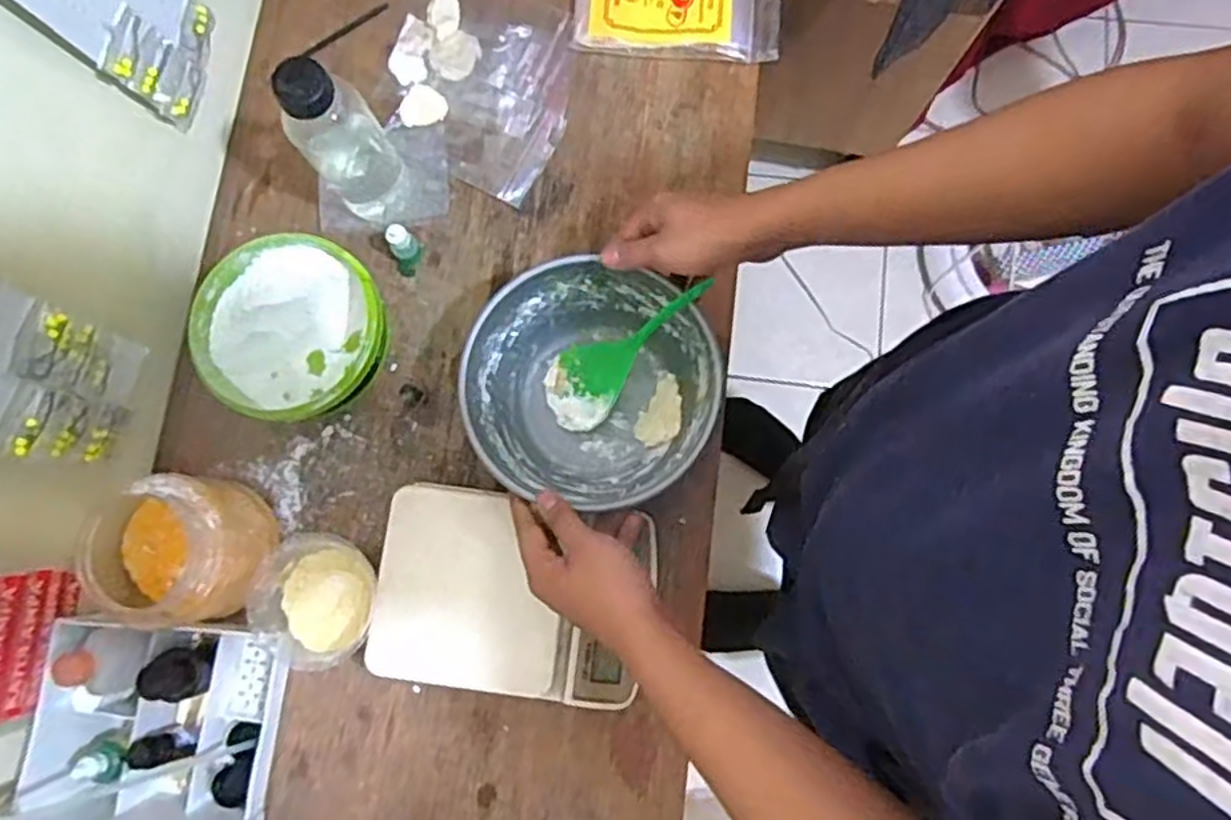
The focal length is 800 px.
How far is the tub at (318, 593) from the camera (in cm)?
65.2
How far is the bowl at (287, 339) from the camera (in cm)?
68.8
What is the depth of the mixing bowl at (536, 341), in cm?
65.5
